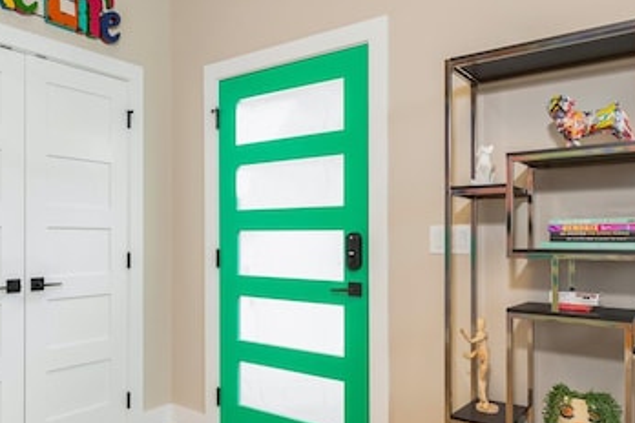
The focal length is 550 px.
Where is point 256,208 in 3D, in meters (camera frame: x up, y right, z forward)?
(0.01, -0.35, 3.02)

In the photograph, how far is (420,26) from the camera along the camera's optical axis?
2.50 m

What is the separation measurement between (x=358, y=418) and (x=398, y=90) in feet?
5.01

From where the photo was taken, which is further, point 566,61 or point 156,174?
point 156,174

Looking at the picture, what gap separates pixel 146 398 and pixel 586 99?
107 inches

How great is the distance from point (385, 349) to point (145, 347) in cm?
151

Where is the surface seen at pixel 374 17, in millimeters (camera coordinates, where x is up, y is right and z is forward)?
(888, 247, 2619)

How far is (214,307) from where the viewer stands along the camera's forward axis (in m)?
3.16

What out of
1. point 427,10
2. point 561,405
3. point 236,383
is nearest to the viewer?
point 561,405

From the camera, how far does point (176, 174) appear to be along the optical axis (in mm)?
3373

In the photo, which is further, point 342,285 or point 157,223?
point 157,223

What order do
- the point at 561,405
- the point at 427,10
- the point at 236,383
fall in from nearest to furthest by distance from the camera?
the point at 561,405
the point at 427,10
the point at 236,383

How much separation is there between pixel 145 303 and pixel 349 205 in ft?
4.69

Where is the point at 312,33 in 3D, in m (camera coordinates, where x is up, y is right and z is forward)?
(0.89, -0.04, 2.82)

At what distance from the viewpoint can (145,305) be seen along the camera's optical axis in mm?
3194

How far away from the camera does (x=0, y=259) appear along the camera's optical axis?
246 centimetres

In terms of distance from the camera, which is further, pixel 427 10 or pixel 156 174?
pixel 156 174

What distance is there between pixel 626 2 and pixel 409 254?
3.91 feet

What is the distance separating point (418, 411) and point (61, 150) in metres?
2.17

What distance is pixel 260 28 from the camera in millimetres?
3026

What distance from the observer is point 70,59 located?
281 cm

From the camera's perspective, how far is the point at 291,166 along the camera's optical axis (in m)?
2.90

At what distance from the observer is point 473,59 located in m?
2.10
